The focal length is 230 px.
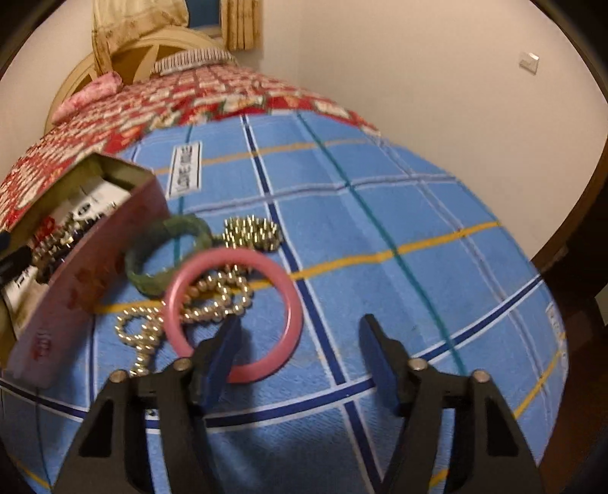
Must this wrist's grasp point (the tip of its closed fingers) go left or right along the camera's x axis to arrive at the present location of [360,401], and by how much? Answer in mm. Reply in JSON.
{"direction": "right", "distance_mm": 33}

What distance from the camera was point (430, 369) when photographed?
67 mm

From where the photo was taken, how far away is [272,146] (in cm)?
24.1

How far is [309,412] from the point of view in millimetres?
101

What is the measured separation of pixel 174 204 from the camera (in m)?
0.187

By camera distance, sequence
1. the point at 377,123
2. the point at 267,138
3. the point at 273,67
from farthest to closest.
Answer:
the point at 273,67
the point at 377,123
the point at 267,138

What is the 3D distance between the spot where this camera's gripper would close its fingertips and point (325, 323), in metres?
0.016

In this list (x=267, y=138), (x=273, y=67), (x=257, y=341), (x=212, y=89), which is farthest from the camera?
(x=273, y=67)

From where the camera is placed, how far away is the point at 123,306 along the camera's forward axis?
0.417 feet

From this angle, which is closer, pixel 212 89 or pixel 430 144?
pixel 212 89

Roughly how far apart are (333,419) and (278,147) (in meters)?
0.255

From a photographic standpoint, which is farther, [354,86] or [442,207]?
[354,86]

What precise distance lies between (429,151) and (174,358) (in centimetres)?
135.5

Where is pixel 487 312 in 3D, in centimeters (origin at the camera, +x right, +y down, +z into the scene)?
(14.5, 4.0, 12.9)

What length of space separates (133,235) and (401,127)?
4.689 ft

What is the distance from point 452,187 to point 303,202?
17.9cm

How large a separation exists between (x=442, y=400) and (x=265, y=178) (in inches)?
8.34

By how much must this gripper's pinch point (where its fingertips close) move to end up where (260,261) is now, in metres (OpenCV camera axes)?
(-0.023, -0.036, 0.010)

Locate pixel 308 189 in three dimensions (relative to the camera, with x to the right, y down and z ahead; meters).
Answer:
(0.011, -0.063, 0.201)

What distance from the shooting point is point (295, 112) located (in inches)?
11.64

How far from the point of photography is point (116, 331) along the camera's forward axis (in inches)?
4.46

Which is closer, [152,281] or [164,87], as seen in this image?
[152,281]

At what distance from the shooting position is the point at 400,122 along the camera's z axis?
3.581 ft

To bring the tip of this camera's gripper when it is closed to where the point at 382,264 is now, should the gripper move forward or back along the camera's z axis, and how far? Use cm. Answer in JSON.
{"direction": "forward", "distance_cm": 2.8}

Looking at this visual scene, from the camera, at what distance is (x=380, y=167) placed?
0.224m

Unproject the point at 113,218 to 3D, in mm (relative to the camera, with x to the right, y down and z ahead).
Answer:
(-122, -27, 118)

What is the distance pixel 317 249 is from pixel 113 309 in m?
0.156
